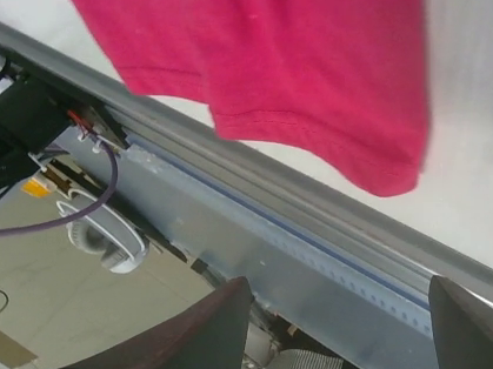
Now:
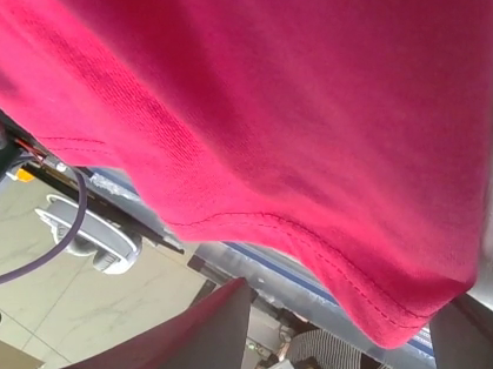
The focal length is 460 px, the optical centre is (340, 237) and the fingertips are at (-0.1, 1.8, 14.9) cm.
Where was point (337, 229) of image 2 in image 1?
[339, 113]
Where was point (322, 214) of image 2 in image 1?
[331, 96]
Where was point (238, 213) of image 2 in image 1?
[268, 110]
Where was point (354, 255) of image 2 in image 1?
[353, 130]
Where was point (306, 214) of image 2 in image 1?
[318, 106]
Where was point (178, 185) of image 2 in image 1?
[234, 74]
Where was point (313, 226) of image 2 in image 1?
[322, 116]
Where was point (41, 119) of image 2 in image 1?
[126, 51]
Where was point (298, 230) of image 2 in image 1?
[310, 123]
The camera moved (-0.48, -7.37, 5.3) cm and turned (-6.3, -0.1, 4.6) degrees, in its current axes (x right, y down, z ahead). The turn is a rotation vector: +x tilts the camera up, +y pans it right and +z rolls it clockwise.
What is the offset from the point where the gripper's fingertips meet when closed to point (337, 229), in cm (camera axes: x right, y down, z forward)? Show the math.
Same point in image 1: (339, 113)
Lens distortion: small
Without the rotation = (339, 113) rotated by (6.3, 0.1, -4.6) degrees = (327, 57)
Disparity in y = 57 - 229 = -172 px
Pixels from centre = 57 - 237 = -180 px
Depth = (focal length × move down - pixels from centre × move ahead) / disparity = (460 × (-7.37) - (-180) × 5.3) / (-172) = (-3390.2 - (-954)) / (-172) = -2436.2 / (-172) = 14.2 cm
Right of the camera = (x - centre x) × depth / focal length = (337 - 340) × 14.2 / 460 = -0.1 cm
Down from the camera = (y - centre y) × depth / focal length = (229 - 237) × 14.2 / 460 = -0.2 cm
Offset = (right, down, depth) - fingertips = (-0.1, -0.2, 14.2) - (-0.1, 1.8, 14.9) = (0.0, -2.0, -0.7) cm
Between the fingers? no
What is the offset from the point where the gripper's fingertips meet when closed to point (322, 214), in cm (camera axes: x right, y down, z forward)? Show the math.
Same point in image 1: (331, 96)
Lens distortion: small
Without the rotation = (331, 96) rotated by (6.3, 0.1, -4.6) degrees = (318, 40)
Disparity in y = 40 - 214 = -174 px
Pixels from centre = 40 - 237 = -197 px
Depth = (focal length × move down - pixels from centre × move ahead) / disparity = (460 × (-7.37) - (-197) × 5.3) / (-174) = (-3390.2 - (-1044.1)) / (-174) = -2346.1 / (-174) = 13.5 cm
Right of the camera = (x - centre x) × depth / focal length = (322 - 340) × 13.5 / 460 = -0.5 cm
Down from the camera = (y - centre y) × depth / focal length = (214 - 237) × 13.5 / 460 = -0.7 cm
Offset = (right, down, depth) - fingertips = (-0.5, -0.7, 13.5) - (-0.1, 1.8, 14.9) = (-0.4, -2.5, -1.4) cm
Between the fingers? no
